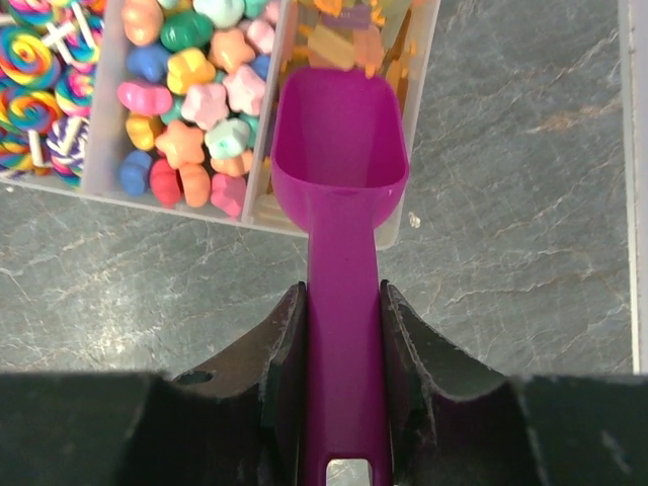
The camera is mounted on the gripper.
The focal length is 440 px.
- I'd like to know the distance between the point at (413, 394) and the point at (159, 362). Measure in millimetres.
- approx. 228 mm
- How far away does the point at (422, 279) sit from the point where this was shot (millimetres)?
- approx. 272 mm
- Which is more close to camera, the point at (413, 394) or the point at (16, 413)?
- the point at (16, 413)
